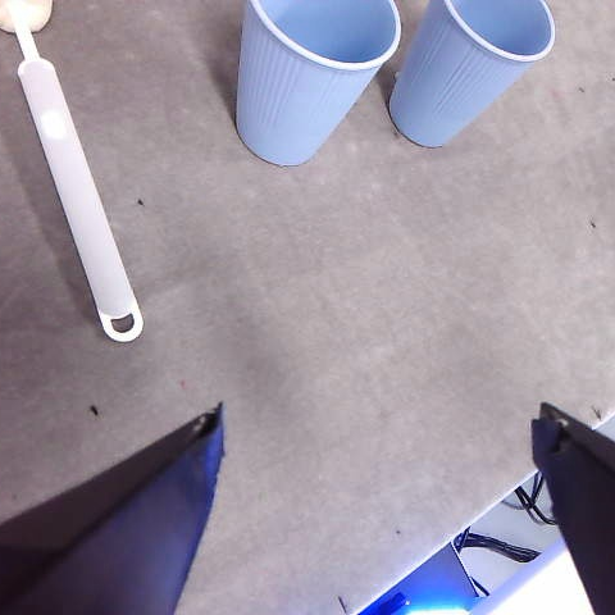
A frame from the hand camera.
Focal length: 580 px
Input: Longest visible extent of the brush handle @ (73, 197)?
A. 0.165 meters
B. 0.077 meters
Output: A
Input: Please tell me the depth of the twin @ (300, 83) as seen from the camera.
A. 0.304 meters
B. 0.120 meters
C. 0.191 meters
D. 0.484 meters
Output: A
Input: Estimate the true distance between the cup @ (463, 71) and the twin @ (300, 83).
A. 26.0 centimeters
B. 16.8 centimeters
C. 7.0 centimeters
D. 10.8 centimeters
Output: D
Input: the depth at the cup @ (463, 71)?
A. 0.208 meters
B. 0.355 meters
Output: B
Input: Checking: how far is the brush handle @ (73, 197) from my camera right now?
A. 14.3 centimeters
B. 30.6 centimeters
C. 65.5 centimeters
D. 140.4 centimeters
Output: B
